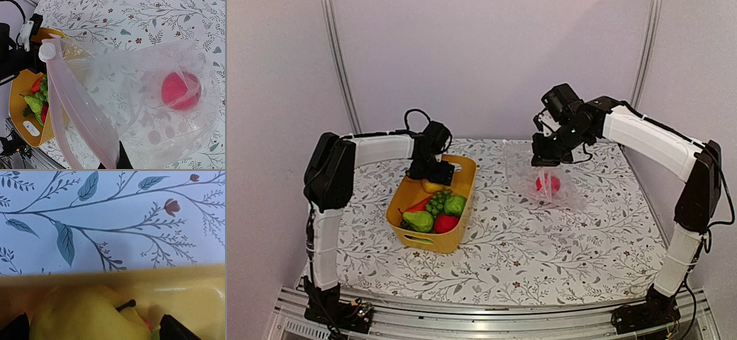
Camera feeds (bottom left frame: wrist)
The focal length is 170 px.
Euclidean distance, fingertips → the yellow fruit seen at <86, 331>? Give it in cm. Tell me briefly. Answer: The separation between the fingertips and the yellow fruit seen at <86, 331> measures 2.0 cm.
